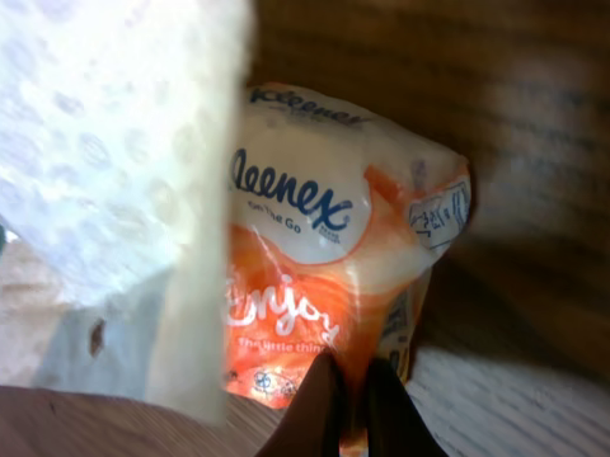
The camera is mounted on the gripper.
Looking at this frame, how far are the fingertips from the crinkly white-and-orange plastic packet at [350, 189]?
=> roughly 4.6 centimetres
